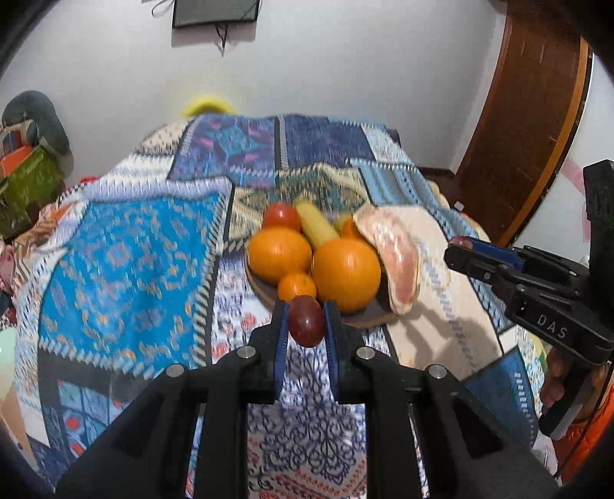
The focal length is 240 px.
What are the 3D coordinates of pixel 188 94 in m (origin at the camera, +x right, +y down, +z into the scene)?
(-0.592, -0.761, 0.884)

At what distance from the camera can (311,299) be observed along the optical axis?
119 mm

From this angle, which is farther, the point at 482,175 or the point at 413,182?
the point at 482,175

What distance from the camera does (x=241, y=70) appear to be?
2.932 feet

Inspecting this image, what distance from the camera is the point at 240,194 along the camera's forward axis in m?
0.355

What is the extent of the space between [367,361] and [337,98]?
1426 millimetres

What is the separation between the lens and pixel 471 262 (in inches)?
5.18

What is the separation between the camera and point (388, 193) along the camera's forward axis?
1.386 ft

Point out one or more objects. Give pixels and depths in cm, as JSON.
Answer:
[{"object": "patchwork blanket", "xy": [127, 261], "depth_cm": 20.4}, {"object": "fruit plate", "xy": [265, 294], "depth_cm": 20.9}, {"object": "oranges", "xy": [347, 269], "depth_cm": 18.5}]

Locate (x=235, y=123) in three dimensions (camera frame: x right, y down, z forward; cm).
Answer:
(-16.3, -28.1, 46.5)

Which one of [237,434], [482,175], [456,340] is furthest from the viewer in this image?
[482,175]

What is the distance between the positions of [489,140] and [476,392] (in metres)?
2.092

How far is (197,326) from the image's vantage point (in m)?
0.191

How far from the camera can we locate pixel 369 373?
0.224 ft

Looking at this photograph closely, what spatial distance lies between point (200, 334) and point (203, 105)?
116.5 cm

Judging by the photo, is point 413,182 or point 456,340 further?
point 413,182

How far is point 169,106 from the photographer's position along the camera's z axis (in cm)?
88.5

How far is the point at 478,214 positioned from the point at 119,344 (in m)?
2.263
